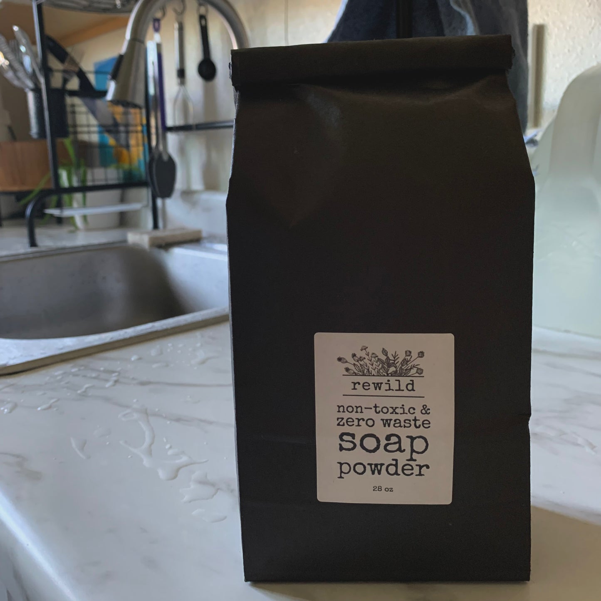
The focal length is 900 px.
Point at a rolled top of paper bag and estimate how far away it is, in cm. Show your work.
Location: (370, 59)
Edge pixels: (233, 67), (512, 50)
Size in pixels = sqrt((512 - 233)^2 + (67 - 50)^2) = 280 px
Actual size: about 11.6 cm
Distance from the camera = focal length * actual size / size in pixels = 900 * 11.6 / 280 = 37.3 cm
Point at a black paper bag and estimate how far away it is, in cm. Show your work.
Location: (383, 309)
Edge pixels: (374, 44), (387, 579)
Size in pixels = sqrt((387 - 374)^2 + (579 - 44)^2) = 535 px
Actual size: about 22.4 cm
Distance from the camera = focal length * actual size / size in pixels = 900 * 22.4 / 535 = 37.7 cm
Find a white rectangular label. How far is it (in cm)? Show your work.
Location: (384, 417)
Edge pixels: (379, 335), (389, 503)
Size in pixels = sqrt((389 - 379)^2 + (503 - 335)^2) = 168 px
Actual size: about 7.1 cm
Distance from the camera = focal length * actual size / size in pixels = 900 * 7.1 / 168 = 38.0 cm
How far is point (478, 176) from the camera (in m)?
0.371
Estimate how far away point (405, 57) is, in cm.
37.5
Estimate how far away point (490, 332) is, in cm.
37.7
